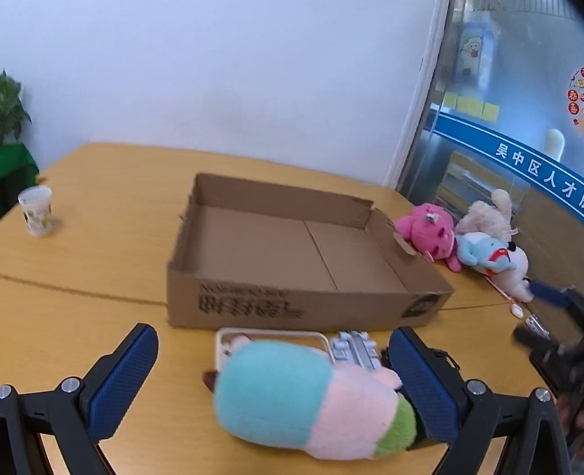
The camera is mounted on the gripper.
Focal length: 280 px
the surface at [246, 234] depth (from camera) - 549 millimeters
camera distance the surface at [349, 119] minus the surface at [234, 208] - 451 millimeters
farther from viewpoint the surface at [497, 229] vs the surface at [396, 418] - The surface at [497, 229]
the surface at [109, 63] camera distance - 708 millimeters
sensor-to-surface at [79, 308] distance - 281 millimeters
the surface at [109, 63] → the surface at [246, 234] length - 875 millimeters
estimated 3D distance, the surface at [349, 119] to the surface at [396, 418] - 1095 millimeters
